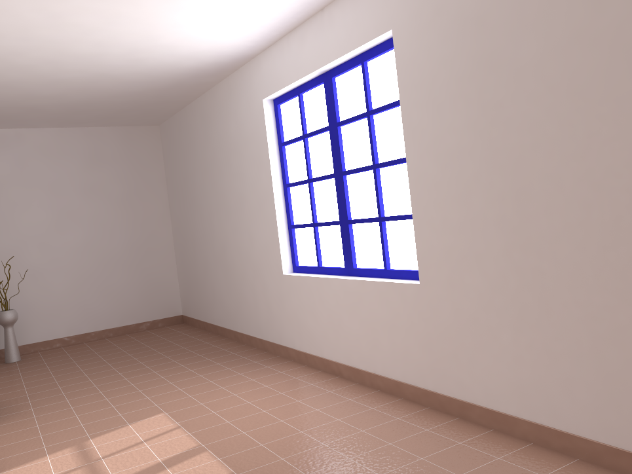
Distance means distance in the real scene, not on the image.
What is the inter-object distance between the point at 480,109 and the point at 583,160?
60 cm

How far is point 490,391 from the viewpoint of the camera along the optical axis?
2.90m

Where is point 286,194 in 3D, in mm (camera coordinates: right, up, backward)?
(-241, 351, -4747)

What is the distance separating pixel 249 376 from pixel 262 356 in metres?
0.59

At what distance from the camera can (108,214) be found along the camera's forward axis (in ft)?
22.8

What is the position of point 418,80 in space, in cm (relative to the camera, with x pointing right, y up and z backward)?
(55, 83, -308)

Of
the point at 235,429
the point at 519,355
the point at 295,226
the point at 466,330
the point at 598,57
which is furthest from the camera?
the point at 295,226

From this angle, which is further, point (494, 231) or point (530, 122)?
point (494, 231)

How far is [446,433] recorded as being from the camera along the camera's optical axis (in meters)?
2.92

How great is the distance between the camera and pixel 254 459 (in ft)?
9.45

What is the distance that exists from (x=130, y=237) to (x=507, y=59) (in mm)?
5544

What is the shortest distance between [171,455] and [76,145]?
4808 millimetres

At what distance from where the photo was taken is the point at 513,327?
2720 mm

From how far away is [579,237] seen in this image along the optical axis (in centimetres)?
236

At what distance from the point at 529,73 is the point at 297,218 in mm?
2652

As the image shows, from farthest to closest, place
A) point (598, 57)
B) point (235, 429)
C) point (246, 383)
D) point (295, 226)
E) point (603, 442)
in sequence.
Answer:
point (295, 226)
point (246, 383)
point (235, 429)
point (603, 442)
point (598, 57)

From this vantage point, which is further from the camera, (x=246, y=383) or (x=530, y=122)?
(x=246, y=383)

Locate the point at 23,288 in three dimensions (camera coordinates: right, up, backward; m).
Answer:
(-3.25, -0.57, -6.50)

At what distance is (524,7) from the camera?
245 cm

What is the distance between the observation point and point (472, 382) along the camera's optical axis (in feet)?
9.84

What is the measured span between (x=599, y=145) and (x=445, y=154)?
860 millimetres

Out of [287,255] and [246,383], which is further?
[287,255]

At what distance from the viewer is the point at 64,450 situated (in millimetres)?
3322
